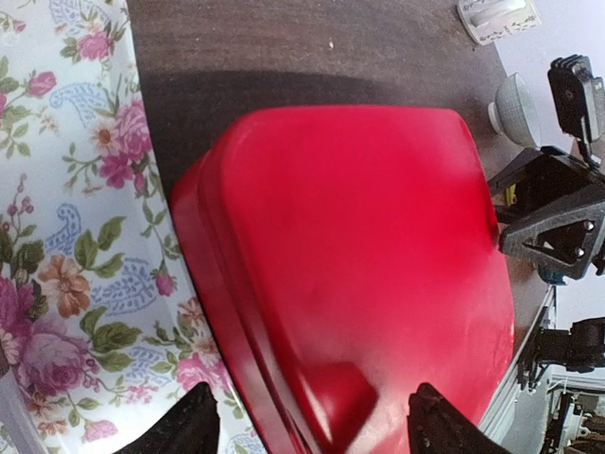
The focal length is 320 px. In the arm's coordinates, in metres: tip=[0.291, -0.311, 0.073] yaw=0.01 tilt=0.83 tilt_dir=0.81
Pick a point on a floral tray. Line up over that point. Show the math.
Floral tray: at (106, 338)
Where the gripper would land: (314, 400)
Error right in the picture ≈ -0.061 m
Error up in the picture ≈ 0.013 m
Picture right, in the arm's axes = (cos(yaw), sin(yaw)) = (cos(0.01), sin(0.01)) = (1.000, 0.010)
Picture up, in the arm's axes = (-sin(yaw), cos(yaw)) = (-0.010, 1.000)
Move = error right × picture right + error up × picture up = -0.061 × (1.000, 0.010) + 0.013 × (-0.010, 1.000) = (-0.061, 0.012) m
Goal = tip + move = (0.291, -0.311) + (-0.061, 0.012) = (0.230, -0.299) m
Length of the move = √((-0.061)² + 0.012²) = 0.062 m
Lined up to begin with (within 0.02 m)? 0.062 ≥ 0.02, so no
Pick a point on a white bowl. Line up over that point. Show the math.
White bowl: at (513, 113)
Where the gripper would land: (314, 400)
Error right in the picture ≈ 0.335 m
Error up in the picture ≈ 0.243 m
Picture right, in the arm's axes = (cos(yaw), sin(yaw)) = (cos(0.01), sin(0.01)) = (1.000, 0.010)
Picture up, in the arm's axes = (-sin(yaw), cos(yaw)) = (-0.010, 1.000)
Move = error right × picture right + error up × picture up = 0.335 × (1.000, 0.010) + 0.243 × (-0.010, 1.000) = (0.333, 0.246) m
Goal = tip + move = (0.291, -0.311) + (0.333, 0.246) = (0.624, -0.065) m
Length of the move = √(0.333² + 0.246²) = 0.414 m
Lined up to begin with (within 0.02 m)? 0.414 ≥ 0.02, so no
